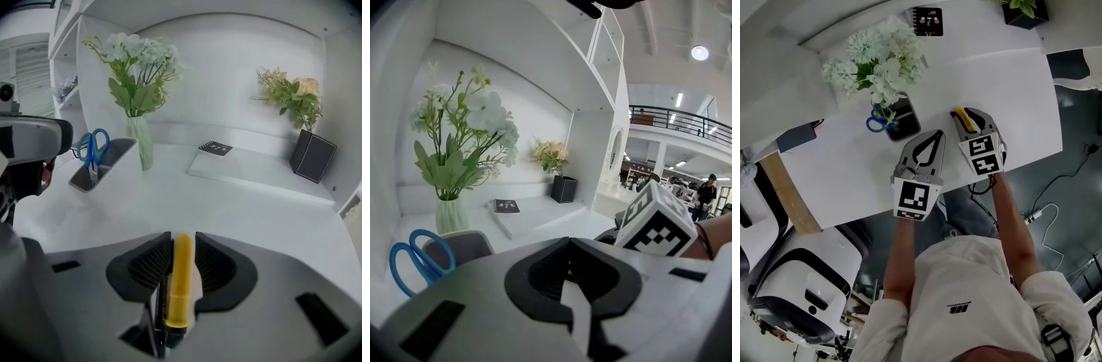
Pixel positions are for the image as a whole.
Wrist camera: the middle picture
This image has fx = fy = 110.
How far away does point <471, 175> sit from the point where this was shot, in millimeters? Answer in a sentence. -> Seen from the camera, point <471, 175> lies at a depth of 160 mm.
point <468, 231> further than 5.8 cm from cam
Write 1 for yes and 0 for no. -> 1
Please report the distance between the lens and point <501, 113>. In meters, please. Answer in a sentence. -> Looking through the camera, point <501, 113> is about 0.121 m away.
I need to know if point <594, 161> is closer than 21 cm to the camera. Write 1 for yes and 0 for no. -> 0
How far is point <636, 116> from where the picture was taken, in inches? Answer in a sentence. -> From the viewpoint of this photo, point <636, 116> is 121.0 in away.
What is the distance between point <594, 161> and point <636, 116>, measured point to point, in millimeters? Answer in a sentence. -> The Euclidean distance from point <594, 161> to point <636, 116> measures 4465 mm.
